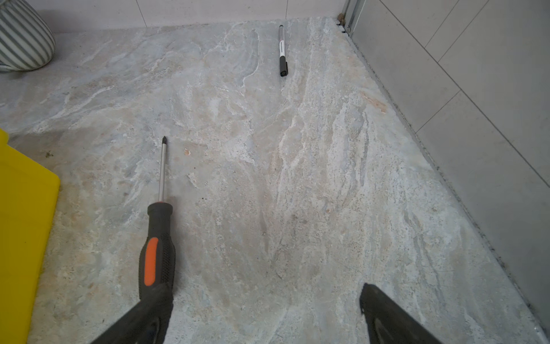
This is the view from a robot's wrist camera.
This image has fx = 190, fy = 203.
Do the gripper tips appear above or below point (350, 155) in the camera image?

below

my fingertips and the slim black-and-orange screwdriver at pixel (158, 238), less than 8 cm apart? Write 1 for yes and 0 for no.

0

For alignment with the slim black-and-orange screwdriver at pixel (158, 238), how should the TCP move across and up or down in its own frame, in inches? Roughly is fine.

left 4 in, then down 2 in

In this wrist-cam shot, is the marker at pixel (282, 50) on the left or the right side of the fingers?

right

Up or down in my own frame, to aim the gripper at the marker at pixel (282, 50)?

up

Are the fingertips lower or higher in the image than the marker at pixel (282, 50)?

lower

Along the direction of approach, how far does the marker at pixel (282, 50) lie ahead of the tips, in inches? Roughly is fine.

roughly 14 in

